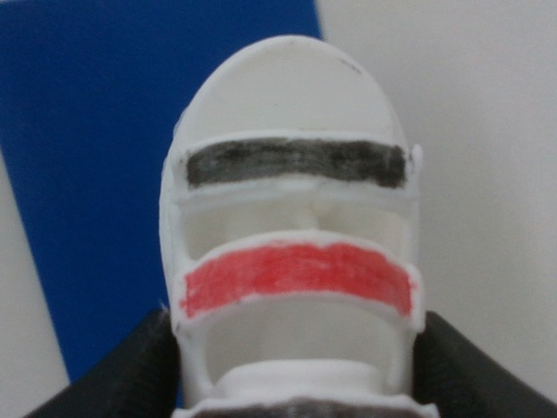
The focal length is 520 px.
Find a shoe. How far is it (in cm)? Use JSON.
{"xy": [289, 232], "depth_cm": 8.8}
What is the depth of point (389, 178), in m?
0.097
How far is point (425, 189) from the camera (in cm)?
17.7
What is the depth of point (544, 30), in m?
0.179
